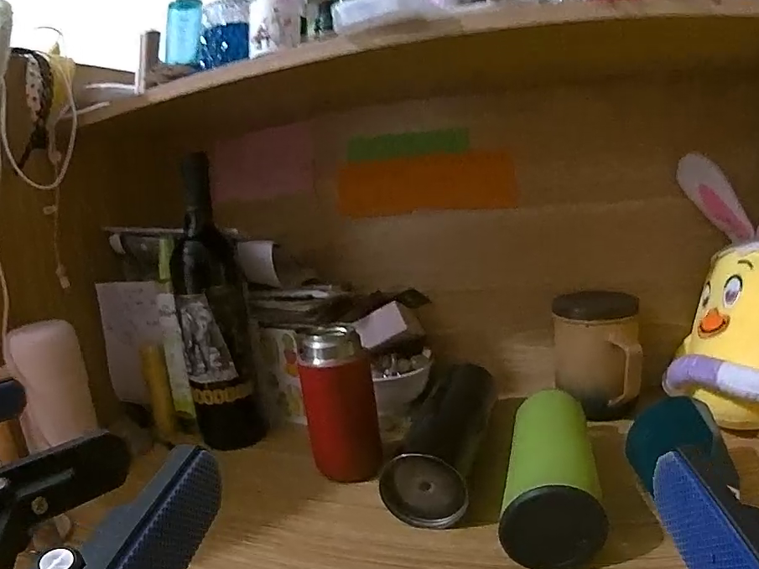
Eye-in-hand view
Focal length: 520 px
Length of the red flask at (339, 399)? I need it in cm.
13.4cm.
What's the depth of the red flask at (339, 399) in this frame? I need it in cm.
40.3cm.
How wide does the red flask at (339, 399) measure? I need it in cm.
6.1cm.
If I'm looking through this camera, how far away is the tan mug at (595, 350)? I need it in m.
0.471m.
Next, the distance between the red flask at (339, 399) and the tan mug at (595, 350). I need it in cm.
24.0cm.
